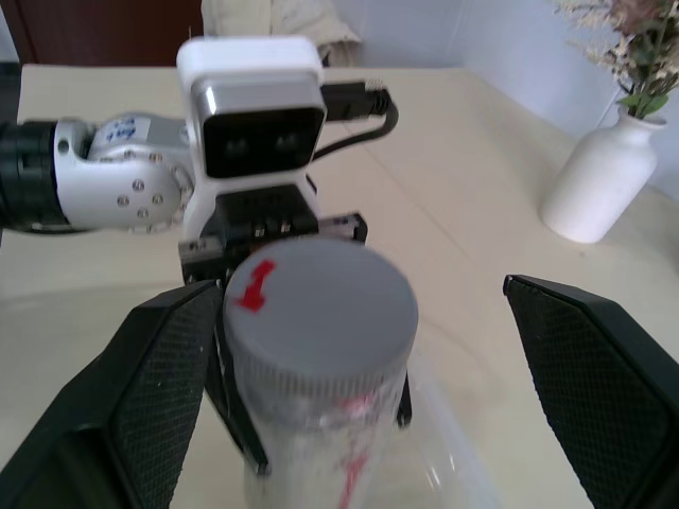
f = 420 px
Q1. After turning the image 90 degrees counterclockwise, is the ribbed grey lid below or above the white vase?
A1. Below

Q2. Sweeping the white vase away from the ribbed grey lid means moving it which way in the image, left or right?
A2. Right

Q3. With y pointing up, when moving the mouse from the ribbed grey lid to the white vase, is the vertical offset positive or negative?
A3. Positive

